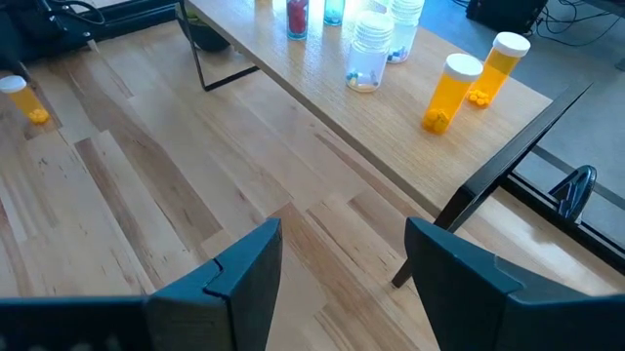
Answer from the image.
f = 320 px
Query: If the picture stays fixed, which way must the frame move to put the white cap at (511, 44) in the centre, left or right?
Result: right
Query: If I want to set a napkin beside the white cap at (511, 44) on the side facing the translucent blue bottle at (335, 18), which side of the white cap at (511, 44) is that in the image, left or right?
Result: left
